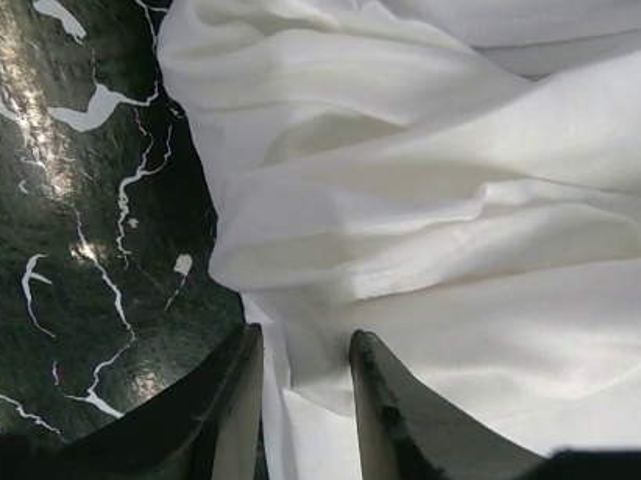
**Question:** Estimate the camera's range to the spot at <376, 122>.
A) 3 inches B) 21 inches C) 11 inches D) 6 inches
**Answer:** D

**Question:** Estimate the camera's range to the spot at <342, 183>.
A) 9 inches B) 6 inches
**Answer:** B

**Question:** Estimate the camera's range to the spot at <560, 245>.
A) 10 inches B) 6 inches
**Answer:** B

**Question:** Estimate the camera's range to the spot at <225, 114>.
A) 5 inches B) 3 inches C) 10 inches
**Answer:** A

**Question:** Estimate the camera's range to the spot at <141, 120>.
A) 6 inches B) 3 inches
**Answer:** A

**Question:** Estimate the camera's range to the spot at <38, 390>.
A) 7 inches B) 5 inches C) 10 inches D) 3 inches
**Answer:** A

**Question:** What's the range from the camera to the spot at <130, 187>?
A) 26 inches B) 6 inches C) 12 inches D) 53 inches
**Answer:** B

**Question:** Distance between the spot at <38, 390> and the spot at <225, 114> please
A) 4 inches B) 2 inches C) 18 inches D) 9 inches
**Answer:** A

